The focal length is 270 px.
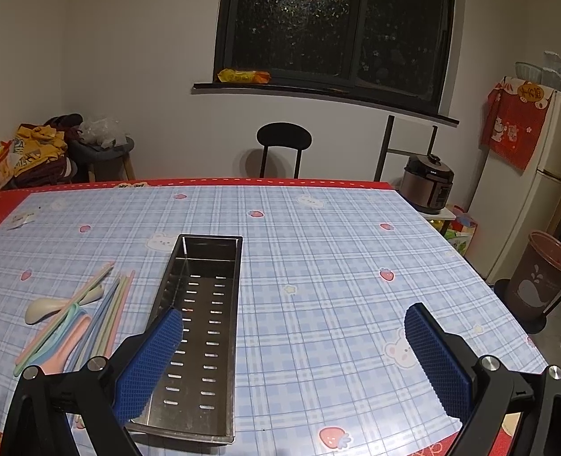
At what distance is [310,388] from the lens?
0.25 meters

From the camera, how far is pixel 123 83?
3.468 ft

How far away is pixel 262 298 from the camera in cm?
35.7

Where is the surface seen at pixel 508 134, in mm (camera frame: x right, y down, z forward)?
(1414, -589, 1194)

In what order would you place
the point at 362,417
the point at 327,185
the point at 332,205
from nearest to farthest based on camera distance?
the point at 362,417 < the point at 332,205 < the point at 327,185

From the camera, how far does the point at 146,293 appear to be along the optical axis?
1.110 ft

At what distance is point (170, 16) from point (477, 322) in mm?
1544

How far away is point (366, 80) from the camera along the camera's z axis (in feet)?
4.50

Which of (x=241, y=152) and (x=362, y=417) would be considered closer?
(x=362, y=417)

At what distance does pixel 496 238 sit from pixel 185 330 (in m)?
1.86

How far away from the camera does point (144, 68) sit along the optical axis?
3.435 feet

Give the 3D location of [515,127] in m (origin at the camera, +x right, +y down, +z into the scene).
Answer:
(1.429, -0.621, 1.123)

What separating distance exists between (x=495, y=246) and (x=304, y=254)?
1648mm

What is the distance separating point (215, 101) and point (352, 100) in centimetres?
70.6

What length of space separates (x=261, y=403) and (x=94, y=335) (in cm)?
21.8

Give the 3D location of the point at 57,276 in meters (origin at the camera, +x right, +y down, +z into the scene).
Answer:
(-0.362, 0.077, 0.329)

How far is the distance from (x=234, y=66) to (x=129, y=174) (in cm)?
76.2

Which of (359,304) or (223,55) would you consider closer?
(359,304)

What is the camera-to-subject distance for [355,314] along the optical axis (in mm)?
343

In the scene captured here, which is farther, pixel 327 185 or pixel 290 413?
pixel 327 185

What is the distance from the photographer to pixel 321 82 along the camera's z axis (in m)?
1.33

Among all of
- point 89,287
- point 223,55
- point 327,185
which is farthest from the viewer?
point 223,55

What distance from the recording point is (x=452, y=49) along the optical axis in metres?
1.23
